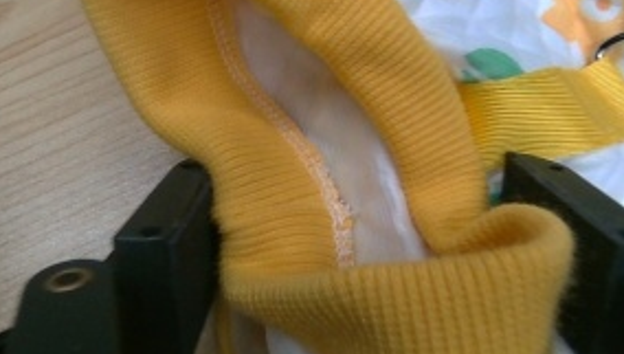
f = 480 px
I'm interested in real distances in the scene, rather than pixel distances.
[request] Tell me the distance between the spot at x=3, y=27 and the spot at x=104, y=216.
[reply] About 2.4 in
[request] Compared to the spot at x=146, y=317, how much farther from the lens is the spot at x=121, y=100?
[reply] About 2.0 in
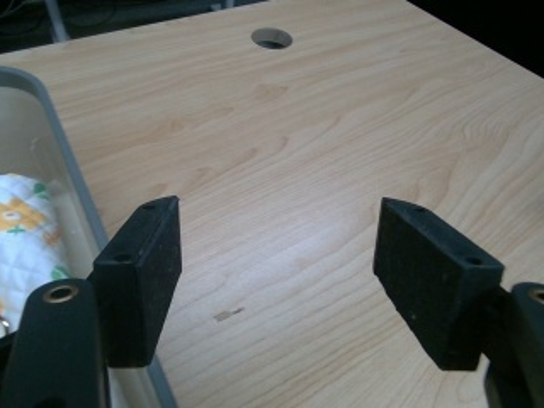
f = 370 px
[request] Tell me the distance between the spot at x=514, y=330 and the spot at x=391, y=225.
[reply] About 1.5 in
